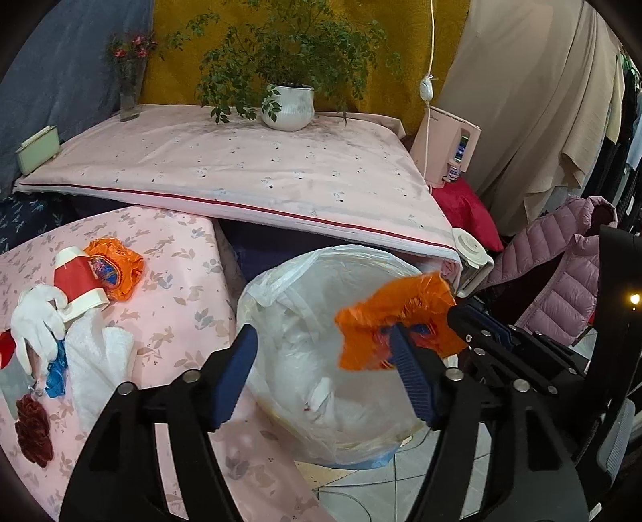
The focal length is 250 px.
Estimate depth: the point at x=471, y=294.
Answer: Around 734 mm
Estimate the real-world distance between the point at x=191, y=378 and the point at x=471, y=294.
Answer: Around 870 mm
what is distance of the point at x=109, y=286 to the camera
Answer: Around 230 mm
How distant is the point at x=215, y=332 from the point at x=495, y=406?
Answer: Around 249 mm
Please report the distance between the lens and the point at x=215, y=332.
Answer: Around 236 mm
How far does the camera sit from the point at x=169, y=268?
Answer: Around 281 mm
